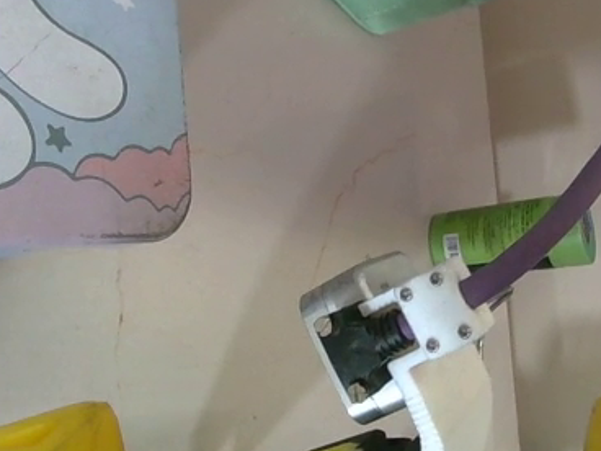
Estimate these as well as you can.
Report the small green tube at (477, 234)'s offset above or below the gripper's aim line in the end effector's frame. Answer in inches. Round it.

Move 6 in down.

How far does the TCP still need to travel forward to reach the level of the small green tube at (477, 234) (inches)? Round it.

13 in from the fingertips.

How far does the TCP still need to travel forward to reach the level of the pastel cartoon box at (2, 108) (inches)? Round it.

2 in from the fingertips.

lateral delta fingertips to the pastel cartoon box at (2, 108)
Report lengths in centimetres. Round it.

It's 7 cm left.

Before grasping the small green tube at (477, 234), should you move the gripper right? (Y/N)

Y

